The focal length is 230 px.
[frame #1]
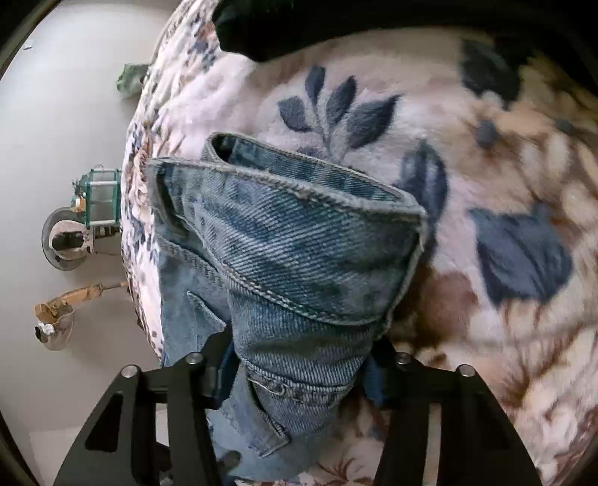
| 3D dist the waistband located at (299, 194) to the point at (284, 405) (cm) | 7.7 |
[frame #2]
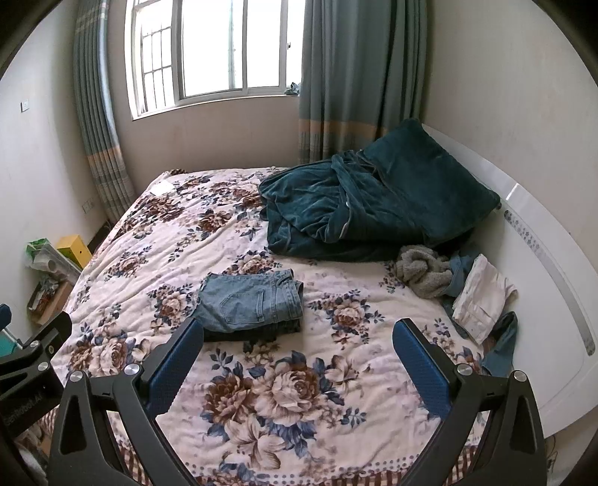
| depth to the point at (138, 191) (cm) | 183.6 |
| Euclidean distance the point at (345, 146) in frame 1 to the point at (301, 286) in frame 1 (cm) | 6.1 |
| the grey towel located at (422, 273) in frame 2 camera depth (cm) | 81.2 |
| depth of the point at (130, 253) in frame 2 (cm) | 92.2 |
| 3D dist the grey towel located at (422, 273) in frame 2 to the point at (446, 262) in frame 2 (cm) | 13.9 |
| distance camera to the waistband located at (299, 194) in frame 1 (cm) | 5.6 |
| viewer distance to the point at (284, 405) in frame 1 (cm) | 7.6 |
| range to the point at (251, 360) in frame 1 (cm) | 7.4 |
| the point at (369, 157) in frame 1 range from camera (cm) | 7.8 |
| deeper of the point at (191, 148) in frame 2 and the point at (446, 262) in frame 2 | point at (191, 148) in frame 2 |
